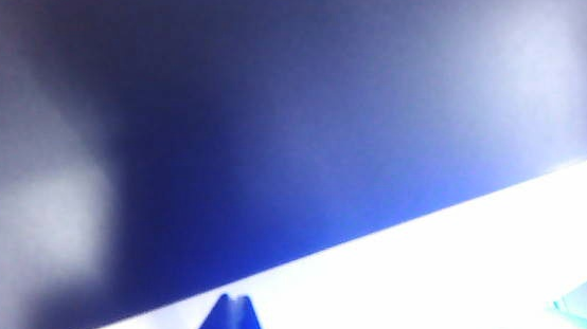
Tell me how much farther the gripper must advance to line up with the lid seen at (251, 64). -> 2 centimeters.
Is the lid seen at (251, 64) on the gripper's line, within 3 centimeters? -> No.
